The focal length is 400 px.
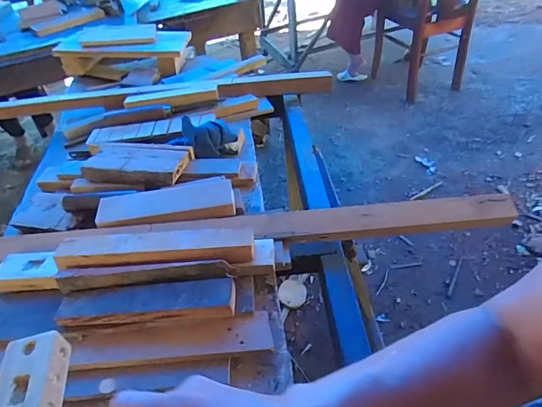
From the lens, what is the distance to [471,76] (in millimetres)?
2233

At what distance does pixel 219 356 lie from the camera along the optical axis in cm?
42.6

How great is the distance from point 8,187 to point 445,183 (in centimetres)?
197.0

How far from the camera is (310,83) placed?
894mm

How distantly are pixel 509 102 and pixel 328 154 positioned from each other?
1.027 m

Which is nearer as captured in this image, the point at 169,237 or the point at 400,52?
the point at 169,237

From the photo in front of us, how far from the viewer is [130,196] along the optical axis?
0.581m

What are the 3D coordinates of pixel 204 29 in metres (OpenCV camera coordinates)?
(-0.253, -0.663, 1.509)

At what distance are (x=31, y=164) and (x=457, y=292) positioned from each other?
2.068m

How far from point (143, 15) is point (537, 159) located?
170.6cm

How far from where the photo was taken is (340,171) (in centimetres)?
172.6

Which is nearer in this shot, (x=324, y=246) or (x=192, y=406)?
(x=192, y=406)

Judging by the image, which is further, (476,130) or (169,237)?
(476,130)

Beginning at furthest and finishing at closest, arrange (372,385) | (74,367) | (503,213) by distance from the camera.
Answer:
(503,213) > (74,367) > (372,385)

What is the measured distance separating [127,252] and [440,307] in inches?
41.48

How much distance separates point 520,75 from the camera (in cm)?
218.6

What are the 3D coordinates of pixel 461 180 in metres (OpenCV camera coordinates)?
(0.775, -0.095, 1.613)

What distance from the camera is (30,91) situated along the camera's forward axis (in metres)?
1.436

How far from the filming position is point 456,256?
1341mm

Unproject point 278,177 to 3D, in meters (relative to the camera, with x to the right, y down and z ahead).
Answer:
(0.033, -0.116, 1.757)

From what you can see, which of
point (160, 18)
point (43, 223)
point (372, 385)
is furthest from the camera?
point (160, 18)

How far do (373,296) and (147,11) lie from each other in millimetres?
1298

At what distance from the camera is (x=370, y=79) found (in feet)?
7.805
